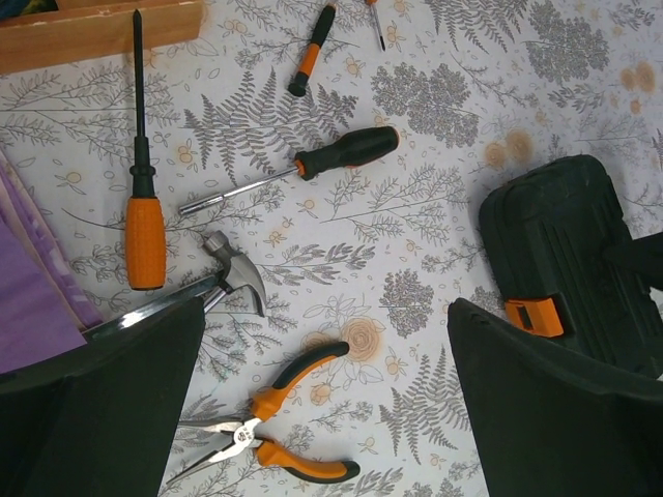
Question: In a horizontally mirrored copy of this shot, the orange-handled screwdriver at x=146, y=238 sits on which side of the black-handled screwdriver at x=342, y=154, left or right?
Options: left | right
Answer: right

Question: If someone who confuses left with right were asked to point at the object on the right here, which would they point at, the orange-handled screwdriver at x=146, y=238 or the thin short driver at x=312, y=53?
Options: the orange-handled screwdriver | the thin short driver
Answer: the orange-handled screwdriver

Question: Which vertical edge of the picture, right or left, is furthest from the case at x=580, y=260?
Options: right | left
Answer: left

